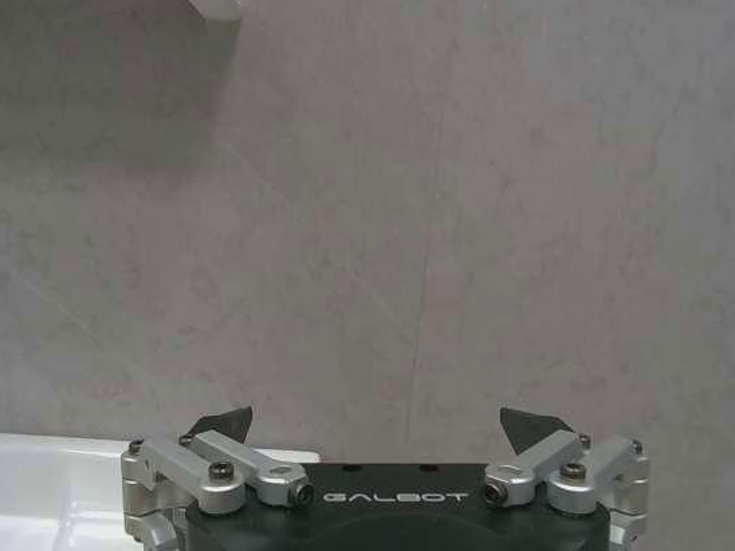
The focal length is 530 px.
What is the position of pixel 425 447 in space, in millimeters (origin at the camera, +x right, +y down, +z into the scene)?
(57, 167, 507)

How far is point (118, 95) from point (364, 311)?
273 millimetres

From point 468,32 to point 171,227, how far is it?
0.293 metres

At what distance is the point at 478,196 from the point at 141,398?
359mm

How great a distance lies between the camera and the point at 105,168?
0.436 metres

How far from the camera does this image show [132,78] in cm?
42.3

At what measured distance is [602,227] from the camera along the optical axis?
473 millimetres

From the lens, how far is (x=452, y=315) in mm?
484

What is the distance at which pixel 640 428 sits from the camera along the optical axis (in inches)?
20.56

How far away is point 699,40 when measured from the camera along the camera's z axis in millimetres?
438

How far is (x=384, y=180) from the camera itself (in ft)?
1.479

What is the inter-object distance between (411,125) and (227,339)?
248 mm

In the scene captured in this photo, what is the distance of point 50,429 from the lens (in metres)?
0.482

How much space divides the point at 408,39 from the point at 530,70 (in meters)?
0.103

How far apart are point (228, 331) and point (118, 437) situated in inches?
5.98

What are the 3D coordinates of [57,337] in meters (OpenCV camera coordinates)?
(-0.283, 0.056, 0.465)

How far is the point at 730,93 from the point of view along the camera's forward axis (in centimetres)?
45.1

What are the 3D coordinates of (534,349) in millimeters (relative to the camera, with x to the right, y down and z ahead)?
(157, 69, 497)
